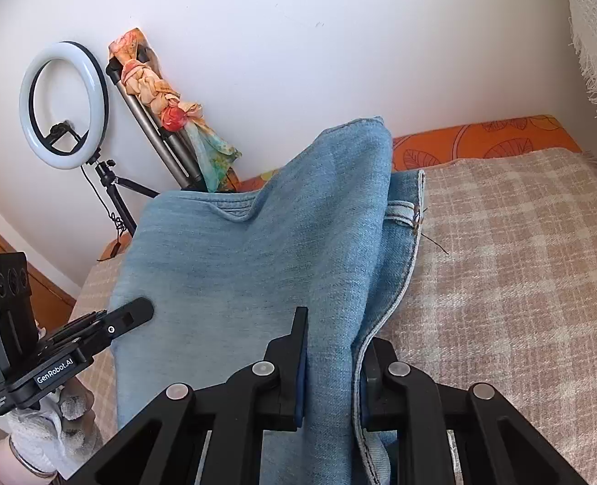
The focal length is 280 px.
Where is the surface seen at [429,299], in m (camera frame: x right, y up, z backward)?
(0.096, -0.043, -0.190)

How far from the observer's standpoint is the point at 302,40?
267 millimetres

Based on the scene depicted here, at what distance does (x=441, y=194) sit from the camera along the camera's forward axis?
0.807 ft

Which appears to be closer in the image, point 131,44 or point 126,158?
point 131,44

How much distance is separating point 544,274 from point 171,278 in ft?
0.892

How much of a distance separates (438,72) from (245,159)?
0.309m

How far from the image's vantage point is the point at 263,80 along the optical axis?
1.044ft

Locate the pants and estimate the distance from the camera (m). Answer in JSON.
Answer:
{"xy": [254, 263], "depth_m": 0.161}

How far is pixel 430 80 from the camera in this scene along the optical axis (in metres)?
0.269

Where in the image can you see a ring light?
(64, 106)

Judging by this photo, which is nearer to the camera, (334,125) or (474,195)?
(474,195)

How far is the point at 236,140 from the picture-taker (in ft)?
1.321

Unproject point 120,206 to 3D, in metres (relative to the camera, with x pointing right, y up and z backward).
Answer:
(-0.332, 0.064, -0.446)

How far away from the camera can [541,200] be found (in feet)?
0.587

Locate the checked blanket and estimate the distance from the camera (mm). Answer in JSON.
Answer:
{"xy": [527, 272], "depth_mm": 157}

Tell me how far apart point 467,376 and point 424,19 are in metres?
0.337

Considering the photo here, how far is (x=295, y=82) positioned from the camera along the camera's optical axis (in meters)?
0.315

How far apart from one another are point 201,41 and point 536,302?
44.2cm

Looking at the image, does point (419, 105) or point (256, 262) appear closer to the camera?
point (256, 262)

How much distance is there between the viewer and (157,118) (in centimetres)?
32.0
